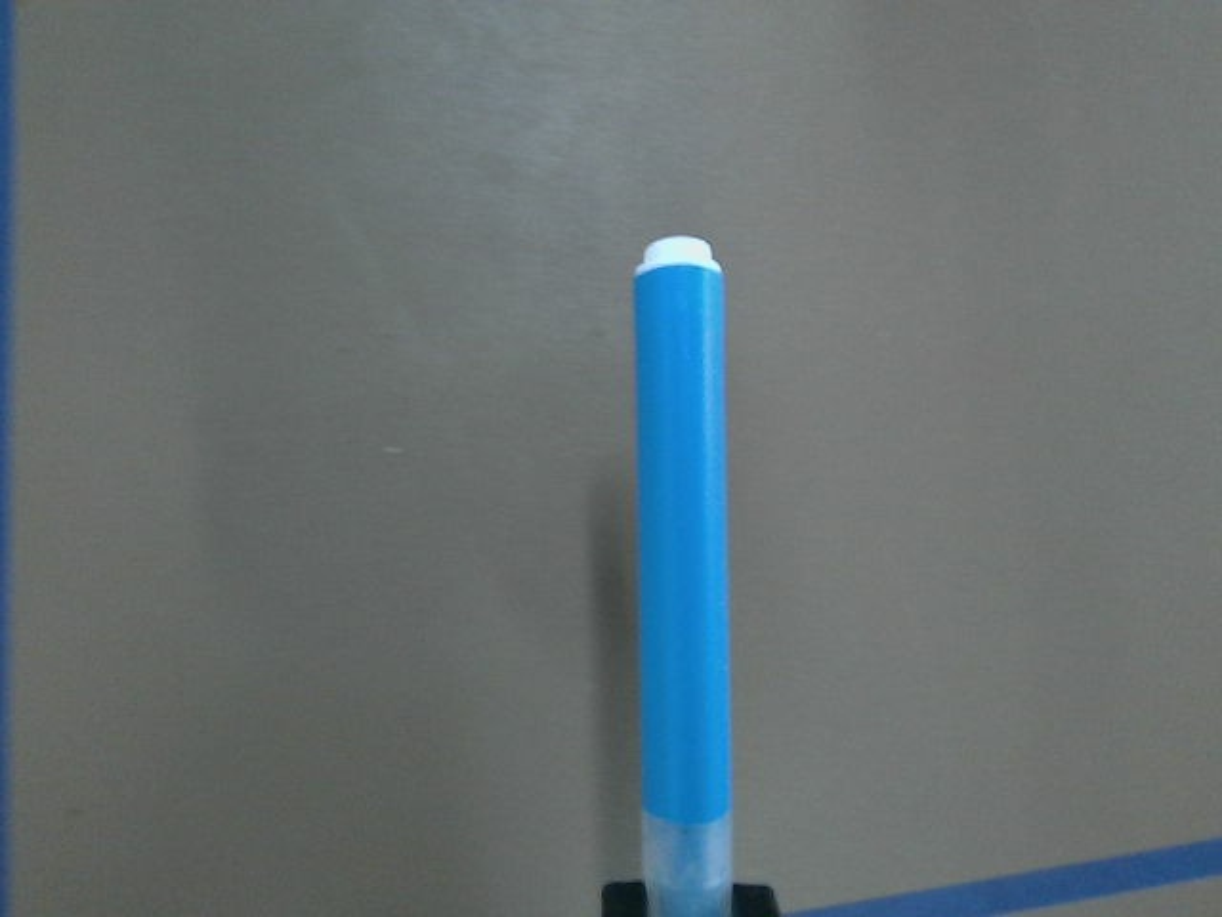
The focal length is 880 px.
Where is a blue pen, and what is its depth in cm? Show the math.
Pixel: (680, 314)
Edges: (641, 577), (727, 576)
Span in the image = √((727 − 641)² + (577 − 576)²) = 86 px
Real span ≈ 1.5 cm
Depth = focal length × real span ÷ span in the image = 880 × 1.5 ÷ 86 = 15.3 cm
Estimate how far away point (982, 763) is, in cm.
23.8
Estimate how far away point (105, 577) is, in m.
0.224
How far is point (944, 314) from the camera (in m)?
0.249
